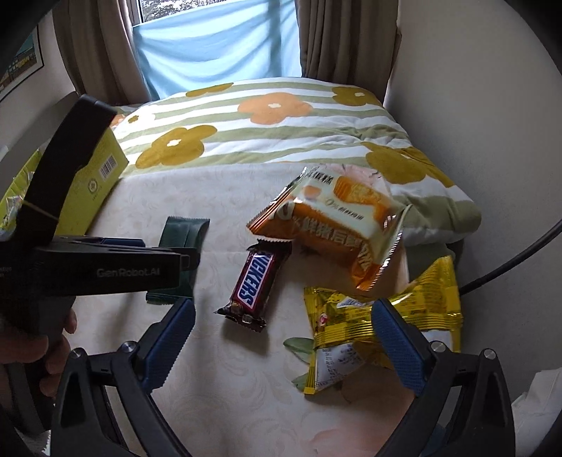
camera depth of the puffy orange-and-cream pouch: 15.7 centimetres
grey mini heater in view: NO
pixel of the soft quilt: (267, 130)
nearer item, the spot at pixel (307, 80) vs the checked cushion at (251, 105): not in view
